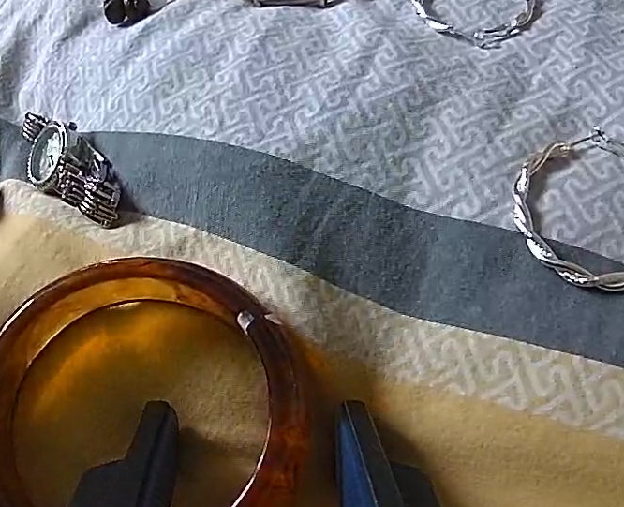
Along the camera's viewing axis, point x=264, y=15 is 18 cm out.
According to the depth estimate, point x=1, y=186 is 17 cm from the camera.
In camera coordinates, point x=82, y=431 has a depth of 12 cm.
